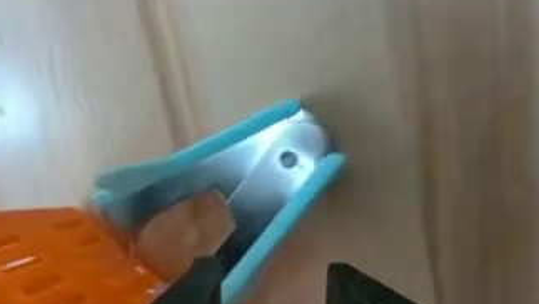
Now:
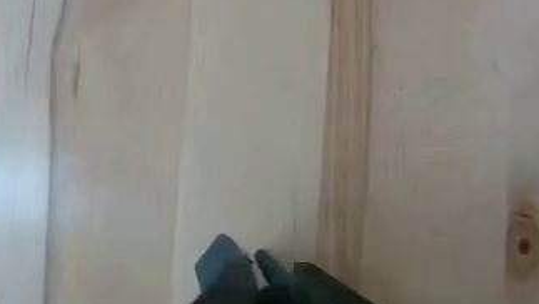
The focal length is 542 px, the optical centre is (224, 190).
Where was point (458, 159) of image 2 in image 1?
out of view
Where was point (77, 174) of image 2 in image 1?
out of view
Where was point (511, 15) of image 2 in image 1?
out of view
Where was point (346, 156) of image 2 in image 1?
out of view
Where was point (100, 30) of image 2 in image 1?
out of view
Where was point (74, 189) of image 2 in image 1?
out of view
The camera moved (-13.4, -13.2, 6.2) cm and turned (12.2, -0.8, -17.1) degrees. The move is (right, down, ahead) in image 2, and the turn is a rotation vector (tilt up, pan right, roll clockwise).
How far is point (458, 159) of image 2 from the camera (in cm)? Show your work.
Match in image 1: out of view, so can't triangulate
Depth by eye ≈ 12.5 cm
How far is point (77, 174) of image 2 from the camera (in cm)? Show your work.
Match in image 1: out of view, so can't triangulate
Depth by eye ≈ 17.8 cm
